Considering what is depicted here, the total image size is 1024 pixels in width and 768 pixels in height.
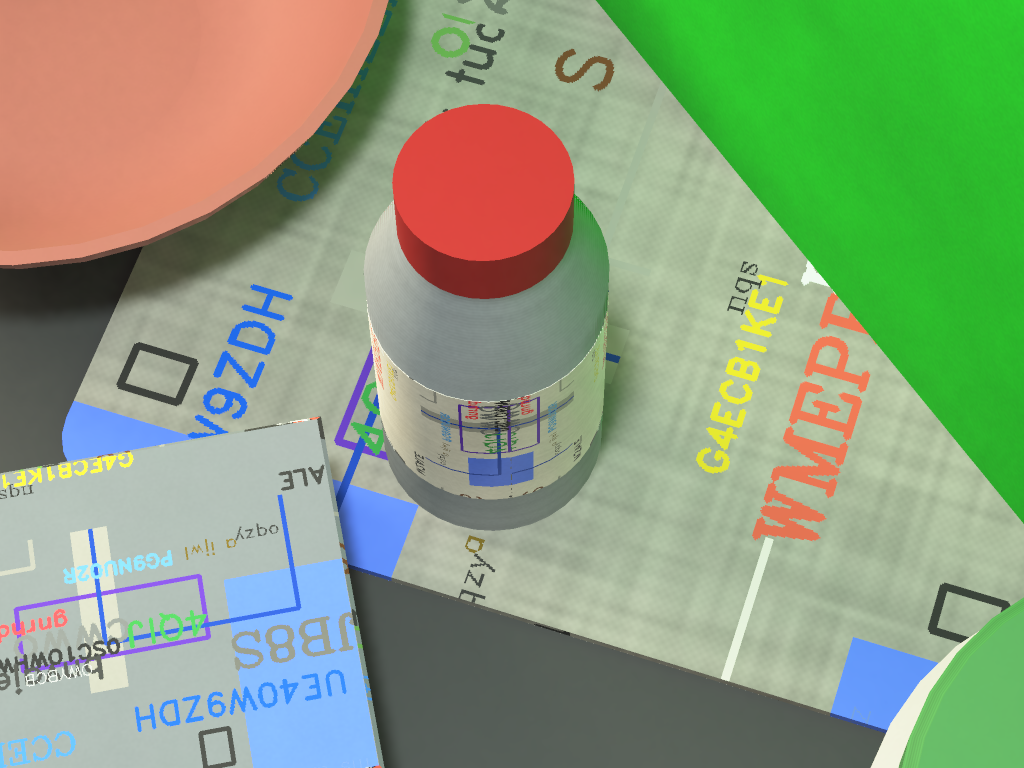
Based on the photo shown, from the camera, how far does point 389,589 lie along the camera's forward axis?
51.9 cm

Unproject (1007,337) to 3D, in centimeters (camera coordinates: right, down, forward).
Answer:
(8.8, -0.8, 48.3)

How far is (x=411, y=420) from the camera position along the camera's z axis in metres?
0.489

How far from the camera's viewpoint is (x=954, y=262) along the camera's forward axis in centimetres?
48.6

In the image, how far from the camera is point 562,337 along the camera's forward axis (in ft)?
1.517

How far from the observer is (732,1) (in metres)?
0.512

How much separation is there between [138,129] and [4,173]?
0.029m

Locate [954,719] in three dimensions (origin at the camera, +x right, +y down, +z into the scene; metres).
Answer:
(0.060, 0.045, 0.366)

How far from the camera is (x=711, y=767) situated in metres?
0.502

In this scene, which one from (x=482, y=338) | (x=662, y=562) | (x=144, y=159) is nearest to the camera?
(x=482, y=338)

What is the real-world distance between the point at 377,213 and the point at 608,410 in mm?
65

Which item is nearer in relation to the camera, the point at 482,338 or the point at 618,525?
the point at 482,338

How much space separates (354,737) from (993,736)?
0.459ft

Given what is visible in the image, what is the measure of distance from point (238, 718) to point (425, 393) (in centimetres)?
6.5

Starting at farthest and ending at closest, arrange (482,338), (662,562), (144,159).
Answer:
(144,159) > (662,562) > (482,338)

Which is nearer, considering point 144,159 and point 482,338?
point 482,338

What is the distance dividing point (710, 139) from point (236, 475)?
0.434ft

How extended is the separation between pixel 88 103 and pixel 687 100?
12.4 centimetres

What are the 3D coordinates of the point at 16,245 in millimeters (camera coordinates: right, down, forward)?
(-97, -27, 529)

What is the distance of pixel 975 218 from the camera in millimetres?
469

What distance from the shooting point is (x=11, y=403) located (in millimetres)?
537

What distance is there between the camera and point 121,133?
0.558 meters
